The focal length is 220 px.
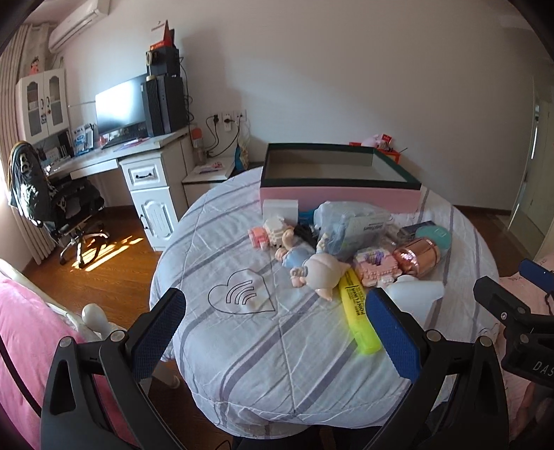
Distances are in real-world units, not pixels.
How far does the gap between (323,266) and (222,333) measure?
11.3 cm

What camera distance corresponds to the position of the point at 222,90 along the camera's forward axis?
123.5 centimetres

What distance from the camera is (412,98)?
1.195m

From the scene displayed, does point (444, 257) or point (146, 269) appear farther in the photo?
point (146, 269)

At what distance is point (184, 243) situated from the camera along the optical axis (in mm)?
278

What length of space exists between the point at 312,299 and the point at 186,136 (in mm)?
1347

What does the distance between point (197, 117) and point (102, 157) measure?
71.4 cm

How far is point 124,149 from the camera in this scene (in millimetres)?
939

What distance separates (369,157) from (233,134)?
3.689ft

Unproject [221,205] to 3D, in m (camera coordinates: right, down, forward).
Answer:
(-0.095, -0.034, 0.360)

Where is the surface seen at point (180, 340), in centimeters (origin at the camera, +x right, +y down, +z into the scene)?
(-9.2, 11.0, 17.1)

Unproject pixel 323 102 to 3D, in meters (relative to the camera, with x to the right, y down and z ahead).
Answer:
(0.319, -0.830, 1.284)

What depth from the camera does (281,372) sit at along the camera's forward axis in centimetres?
14.4

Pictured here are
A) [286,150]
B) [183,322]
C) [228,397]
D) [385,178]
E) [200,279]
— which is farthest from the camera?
[286,150]

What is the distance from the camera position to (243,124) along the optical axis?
4.500ft

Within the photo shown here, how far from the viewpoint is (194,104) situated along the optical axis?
1274 millimetres

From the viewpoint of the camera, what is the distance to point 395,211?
338 mm

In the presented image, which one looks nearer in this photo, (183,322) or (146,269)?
(183,322)

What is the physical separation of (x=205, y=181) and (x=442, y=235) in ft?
3.885

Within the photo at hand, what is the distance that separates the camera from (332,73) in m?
1.166

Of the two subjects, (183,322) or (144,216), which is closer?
(183,322)

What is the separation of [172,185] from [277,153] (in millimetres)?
831

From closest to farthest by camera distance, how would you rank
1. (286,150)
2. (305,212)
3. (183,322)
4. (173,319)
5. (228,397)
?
(173,319) → (228,397) → (183,322) → (305,212) → (286,150)
